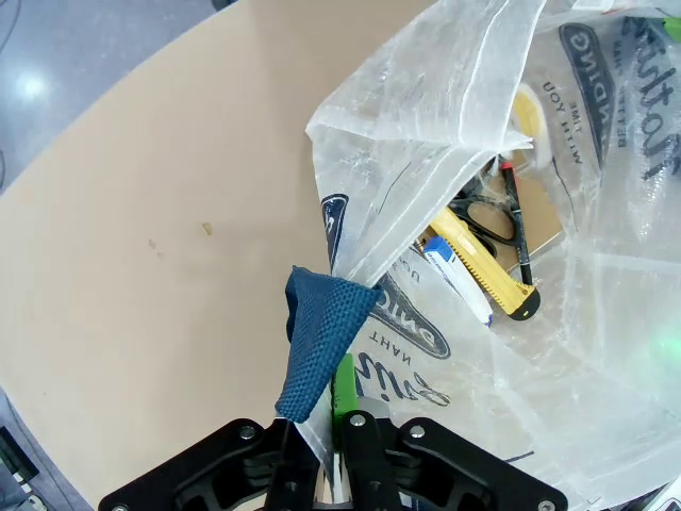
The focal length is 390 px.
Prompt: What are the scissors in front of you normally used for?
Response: They are normally used for cutting things such as paper or tape.

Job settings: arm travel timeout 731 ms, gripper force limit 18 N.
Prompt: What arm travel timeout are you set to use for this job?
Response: The arm travel timeout is 731 ms.

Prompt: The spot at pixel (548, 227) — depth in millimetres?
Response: roughly 307mm

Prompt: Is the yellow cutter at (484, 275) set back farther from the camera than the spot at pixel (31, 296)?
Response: no

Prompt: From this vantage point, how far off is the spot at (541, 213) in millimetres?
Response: roughly 309mm

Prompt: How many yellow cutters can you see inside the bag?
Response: There is one yellow cutter.

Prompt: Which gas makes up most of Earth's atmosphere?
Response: Nitrogen

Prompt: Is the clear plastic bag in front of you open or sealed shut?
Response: Open

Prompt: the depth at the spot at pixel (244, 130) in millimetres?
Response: roughly 340mm

